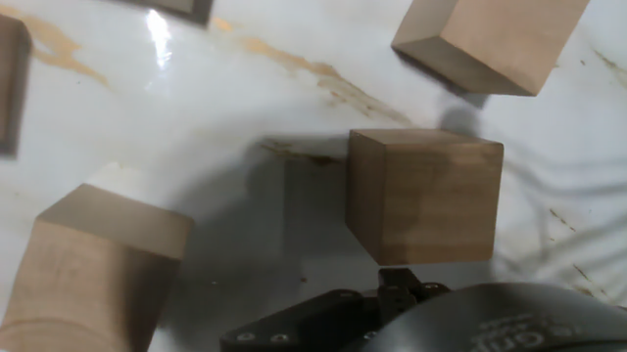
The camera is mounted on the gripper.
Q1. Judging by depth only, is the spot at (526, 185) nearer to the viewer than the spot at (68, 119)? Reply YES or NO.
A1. NO

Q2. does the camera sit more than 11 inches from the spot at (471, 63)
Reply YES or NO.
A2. NO

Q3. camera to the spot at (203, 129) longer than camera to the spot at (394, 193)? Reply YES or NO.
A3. YES

